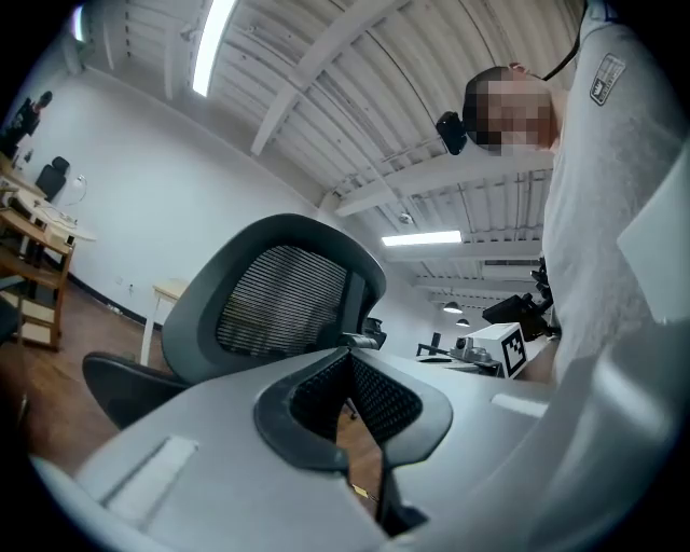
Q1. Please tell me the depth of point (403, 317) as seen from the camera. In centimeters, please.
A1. 484.6 cm.

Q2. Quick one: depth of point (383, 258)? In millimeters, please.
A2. 3950 mm.

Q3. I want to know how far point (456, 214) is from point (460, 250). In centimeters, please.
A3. 91.9 cm.

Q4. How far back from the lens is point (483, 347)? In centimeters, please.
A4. 16.5 cm.

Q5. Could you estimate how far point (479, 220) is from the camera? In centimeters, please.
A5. 207.2 cm.

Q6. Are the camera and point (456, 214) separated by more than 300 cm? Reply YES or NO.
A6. NO.

